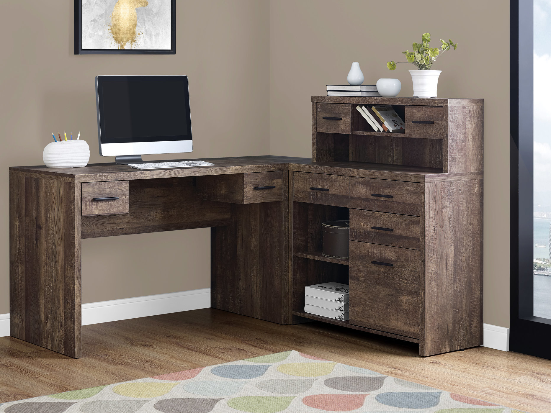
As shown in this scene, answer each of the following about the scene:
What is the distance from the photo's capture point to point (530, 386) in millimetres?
3223

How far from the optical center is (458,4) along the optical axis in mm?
3872

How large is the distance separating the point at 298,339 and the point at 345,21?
1828 mm

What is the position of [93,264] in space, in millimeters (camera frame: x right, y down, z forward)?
(-996, 315, 4242)

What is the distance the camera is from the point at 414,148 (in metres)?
4.09

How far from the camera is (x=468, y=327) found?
378 cm

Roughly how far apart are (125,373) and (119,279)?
1.09 m

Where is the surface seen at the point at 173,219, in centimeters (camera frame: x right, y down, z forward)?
(-56, 7, 427)

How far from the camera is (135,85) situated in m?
4.04

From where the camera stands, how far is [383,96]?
13.0 ft

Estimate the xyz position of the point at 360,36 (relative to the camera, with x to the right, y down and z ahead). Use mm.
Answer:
(477, -954, 4367)

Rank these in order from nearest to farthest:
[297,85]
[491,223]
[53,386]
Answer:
[53,386], [491,223], [297,85]

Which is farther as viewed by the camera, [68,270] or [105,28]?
[105,28]

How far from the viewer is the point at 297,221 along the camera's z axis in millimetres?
4204

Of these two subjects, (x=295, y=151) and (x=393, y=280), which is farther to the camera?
(x=295, y=151)

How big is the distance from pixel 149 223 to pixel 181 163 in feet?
1.50

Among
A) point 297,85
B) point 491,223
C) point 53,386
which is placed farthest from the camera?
point 297,85

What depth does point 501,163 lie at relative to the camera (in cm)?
374

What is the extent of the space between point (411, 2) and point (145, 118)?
1524mm

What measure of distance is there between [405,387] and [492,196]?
45.0 inches

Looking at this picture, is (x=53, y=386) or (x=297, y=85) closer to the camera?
(x=53, y=386)

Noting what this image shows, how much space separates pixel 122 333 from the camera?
406cm

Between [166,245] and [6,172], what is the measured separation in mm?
1039
